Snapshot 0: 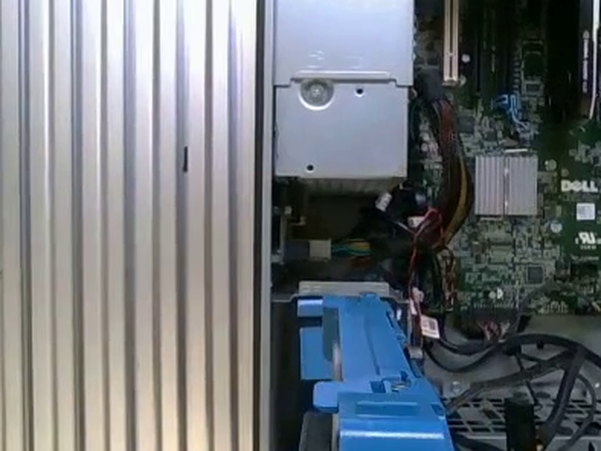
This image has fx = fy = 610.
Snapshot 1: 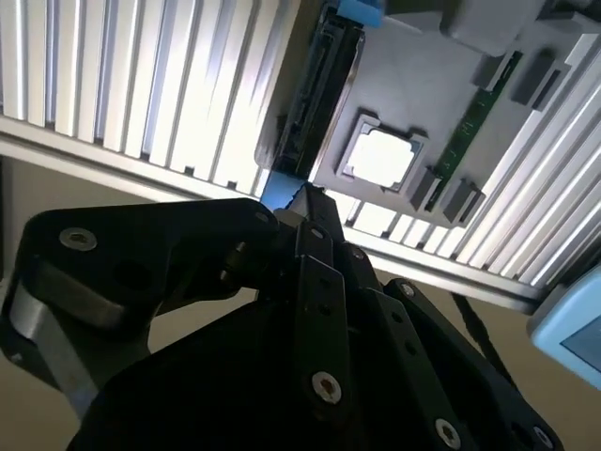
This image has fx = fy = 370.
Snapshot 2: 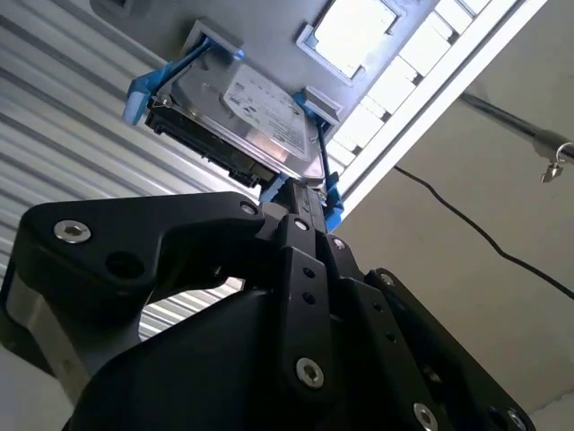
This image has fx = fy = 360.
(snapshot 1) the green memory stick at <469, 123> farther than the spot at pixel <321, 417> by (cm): 23.4
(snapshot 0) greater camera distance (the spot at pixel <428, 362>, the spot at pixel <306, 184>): spot at pixel <428, 362>
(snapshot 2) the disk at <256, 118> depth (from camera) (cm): 19.7
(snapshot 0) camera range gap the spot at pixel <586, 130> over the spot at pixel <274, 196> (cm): 11.7
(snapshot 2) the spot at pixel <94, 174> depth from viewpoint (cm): 34.5
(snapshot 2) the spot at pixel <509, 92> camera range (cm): 109.3
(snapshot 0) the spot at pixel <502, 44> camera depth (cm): 43.7
